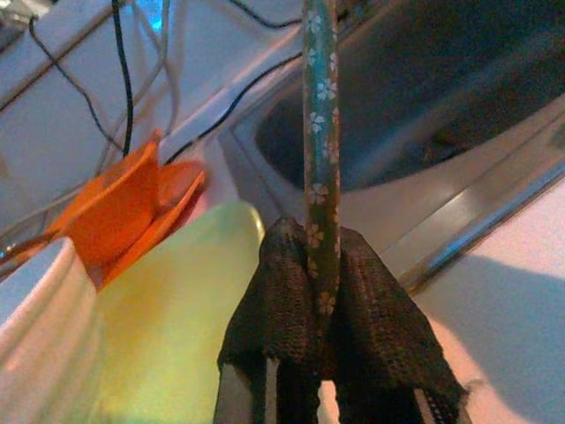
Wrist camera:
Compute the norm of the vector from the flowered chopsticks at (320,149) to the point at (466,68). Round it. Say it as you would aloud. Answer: Fifty-one centimetres
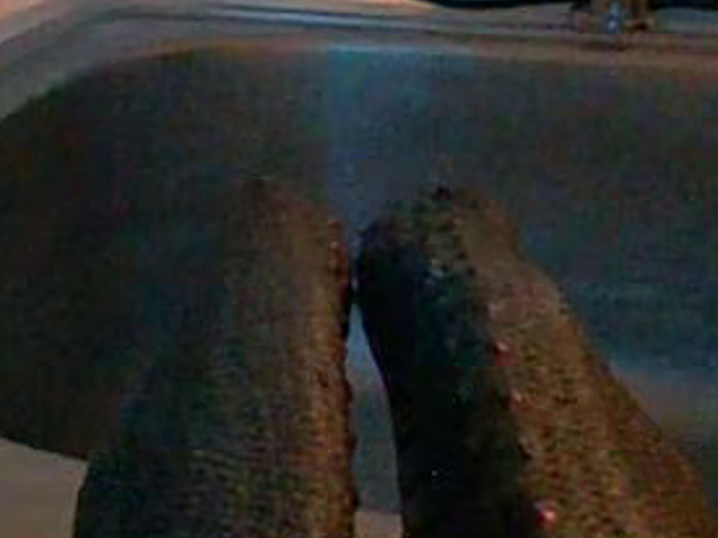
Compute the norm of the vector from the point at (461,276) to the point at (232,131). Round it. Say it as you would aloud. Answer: Thirty-nine centimetres
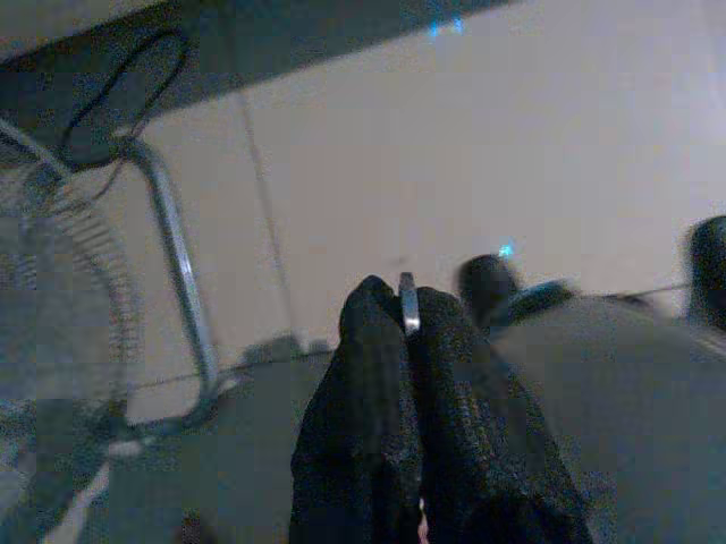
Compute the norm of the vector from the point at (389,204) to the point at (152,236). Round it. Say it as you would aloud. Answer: Thirty-three centimetres
